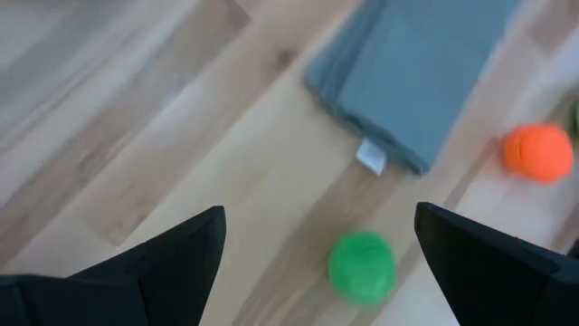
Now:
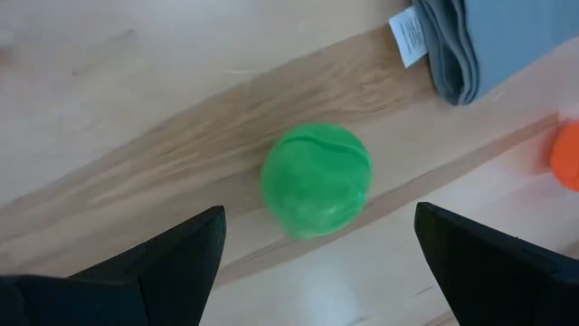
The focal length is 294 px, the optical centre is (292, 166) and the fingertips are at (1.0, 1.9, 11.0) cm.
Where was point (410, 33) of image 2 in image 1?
[371, 153]
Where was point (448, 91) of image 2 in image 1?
[412, 169]
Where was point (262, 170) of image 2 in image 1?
[329, 274]
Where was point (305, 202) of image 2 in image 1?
[363, 288]
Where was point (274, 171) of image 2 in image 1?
[338, 277]
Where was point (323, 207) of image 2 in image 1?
[374, 285]
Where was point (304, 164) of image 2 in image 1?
[352, 266]
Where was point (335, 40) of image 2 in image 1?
[332, 182]
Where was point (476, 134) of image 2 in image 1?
[448, 178]
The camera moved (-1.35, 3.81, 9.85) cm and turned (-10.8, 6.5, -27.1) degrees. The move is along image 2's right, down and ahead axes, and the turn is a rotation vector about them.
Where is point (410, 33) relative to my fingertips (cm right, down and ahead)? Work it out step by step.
Same point in image 1: (371, 153)
Lens distortion: small
Without the rotation = (371, 153) rotated by (10.8, -6.5, 27.1) degrees = (348, 129)
Parallax in y = 129 − 33 = 96 px
Pixels from centre = 129 − 166 = -37 px
Depth = (focal length × move down − pixels from centre × move ahead) ÷ parallax = (294 × 3.81 − (-37) × 9.85) ÷ 96 = (1120.14 − (-364.45)) ÷ 96 = 1484.59 ÷ 96 = 15.5 cm
Right of the camera = (x − centre x) × depth ÷ focal length = (410 − 292) × 15.5 ÷ 294 = 6.2 cm
Down from the camera = (y − centre y) × depth ÷ focal length = (33 − 166) × 15.5 ÷ 294 = -7.0 cm
From the fingertips = (right, down, depth) − fingertips = (6.2, -7.0, 15.5) − (1.0, 1.9, 11.0) = (5.2, -8.9, 4.5) cm
Would closing now pinch that exact spot? no
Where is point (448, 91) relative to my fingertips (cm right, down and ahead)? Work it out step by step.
Same point in image 1: (412, 169)
Lens distortion: small
Without the rotation = (412, 169) rotated by (10.8, -6.5, 27.1) degrees = (374, 161)
Parallax in x = 374 − 448 = -74 px
Pixels from centre = 374 − 292 = 82 px
Depth = (focal length × move right − pixels from centre × move ahead) ÷ parallax = (294 × (-1.35) − 82 × 9.85) ÷ (-74) = (-396.9 − 807.7) ÷ (-74) = -1204.6 ÷ (-74) = 16.3 cm
Right of the camera = (x − centre x) × depth ÷ focal length = (448 − 292) × 16.3 ÷ 294 = 8.6 cm
Down from the camera = (y − centre y) × depth ÷ focal length = (91 − 166) × 16.3 ÷ 294 = -4.2 cm
From the fingertips = (right, down, depth) − fingertips = (8.6, -4.2, 16.3) − (1.0, 1.9, 11.0) = (7.6, -6.1, 5.3) cm
Would closing now pinch that exact spot? no
